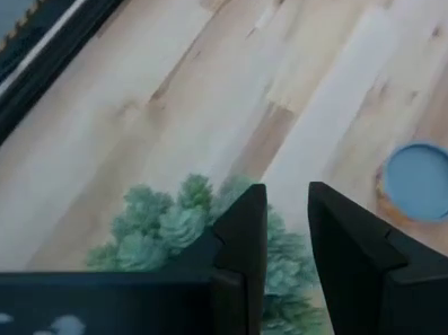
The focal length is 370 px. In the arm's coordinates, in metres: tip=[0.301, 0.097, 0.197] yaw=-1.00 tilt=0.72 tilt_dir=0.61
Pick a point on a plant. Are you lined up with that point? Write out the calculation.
Plant: pixel (160, 223)
Where the gripper would land if lowered vertically: (277, 237)
Offset right in the image ≈ -0.062 m
Offset up in the image ≈ 0.005 m
Image right, in the arm's axes = (cos(yaw), sin(yaw)) = (cos(-1.00), sin(-1.00)) = (0.540, -0.841)
Image up, in the arm's axes = (-sin(yaw), cos(yaw)) = (0.841, 0.540)
Move = offset right × image right + offset up × image up = -0.062 × (0.540, -0.841) + 0.005 × (0.841, 0.540) = (-0.029, 0.055) m
Target = tip + move = (0.301, 0.097) + (-0.029, 0.055) = (0.272, 0.152) m
Length of the move = √((-0.029)² + 0.055²) = 0.062 m
Lined up (within 0.02 m)? 0.062 ≥ 0.02, so no
